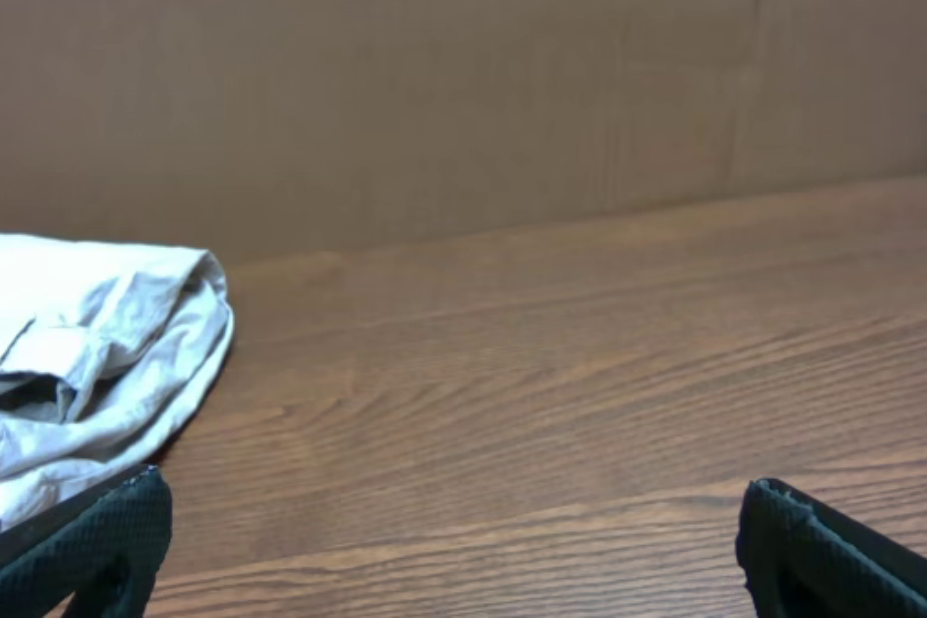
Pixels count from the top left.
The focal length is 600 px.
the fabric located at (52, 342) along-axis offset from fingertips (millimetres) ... 206
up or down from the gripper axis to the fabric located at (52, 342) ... down
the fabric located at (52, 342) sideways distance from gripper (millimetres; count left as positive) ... 223
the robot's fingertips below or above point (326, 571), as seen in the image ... above
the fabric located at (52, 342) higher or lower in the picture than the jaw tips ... higher
